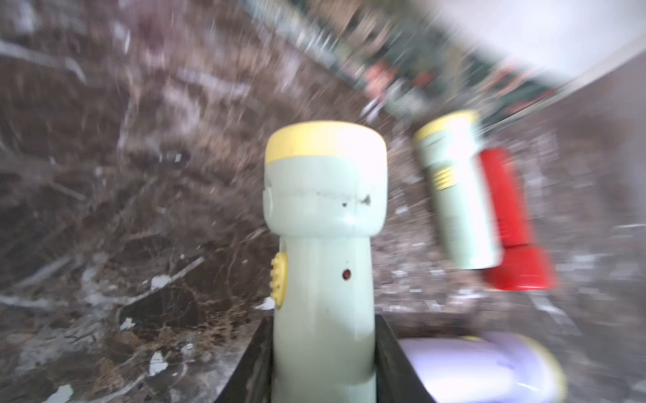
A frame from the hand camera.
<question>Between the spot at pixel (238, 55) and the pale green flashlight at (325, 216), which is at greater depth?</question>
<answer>the spot at pixel (238, 55)</answer>
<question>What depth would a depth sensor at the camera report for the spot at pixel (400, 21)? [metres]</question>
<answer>~0.155 m</answer>
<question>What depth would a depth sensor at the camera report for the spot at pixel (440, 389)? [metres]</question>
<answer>~0.138 m</answer>
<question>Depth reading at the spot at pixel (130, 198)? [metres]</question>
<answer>~0.130 m</answer>
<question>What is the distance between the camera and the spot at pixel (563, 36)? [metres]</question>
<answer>~0.131 m</answer>
